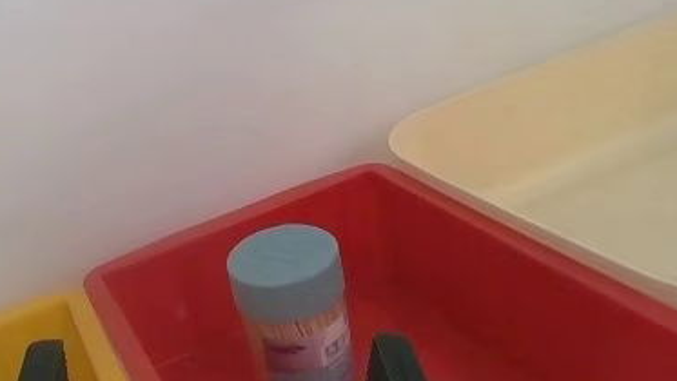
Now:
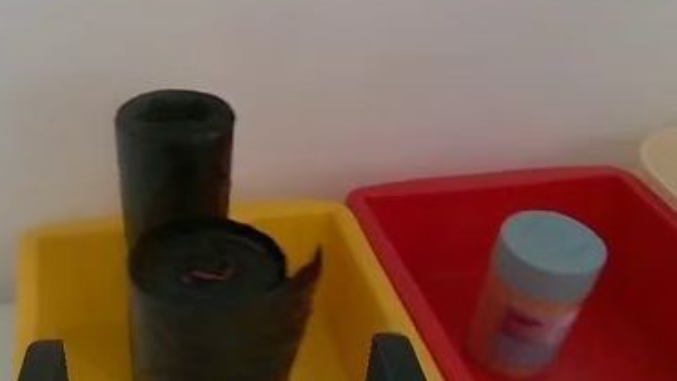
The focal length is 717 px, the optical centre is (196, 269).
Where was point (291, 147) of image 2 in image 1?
[17, 248]
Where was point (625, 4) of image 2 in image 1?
[309, 8]
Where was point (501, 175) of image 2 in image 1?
[251, 208]
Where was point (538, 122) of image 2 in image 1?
[281, 146]
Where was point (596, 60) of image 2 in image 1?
[309, 69]
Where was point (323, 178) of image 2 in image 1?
[72, 269]
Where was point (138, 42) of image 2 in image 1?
out of view
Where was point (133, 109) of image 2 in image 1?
out of view
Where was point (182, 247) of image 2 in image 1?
out of view
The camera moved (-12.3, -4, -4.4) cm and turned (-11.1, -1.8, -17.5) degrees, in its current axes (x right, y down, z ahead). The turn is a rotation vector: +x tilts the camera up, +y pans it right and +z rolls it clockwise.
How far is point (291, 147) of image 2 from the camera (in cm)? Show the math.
In image 1: (17, 248)
Lens distortion: small
Without the rotation = (17, 248) rotated by (11.1, 1.8, 17.5) degrees = (72, 58)
Disparity in x = 72 - 291 = -219 px
Pixels from centre = 72 - 196 = -124 px
Depth = (focal length * move right - pixels from centre * move ahead) / disparity = (717 * (-12.3) - (-124) * (-4.4)) / (-219) = (-8819.1 - 545.6) / (-219) = -9364.7 / (-219) = 42.8 cm
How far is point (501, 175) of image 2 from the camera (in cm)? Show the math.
In image 1: (251, 208)
Lens distortion: small
Without the rotation = (251, 208) rotated by (11.1, 1.8, 17.5) degrees = (314, 90)
Disparity in x = 314 - 501 = -187 px
Pixels from centre = 314 - 196 = 118 px
Depth = (focal length * move right - pixels from centre * move ahead) / disparity = (717 * (-12.3) - 118 * (-4.4)) / (-187) = (-8819.1 - (-519.2)) / (-187) = -8299.9 / (-187) = 44.4 cm
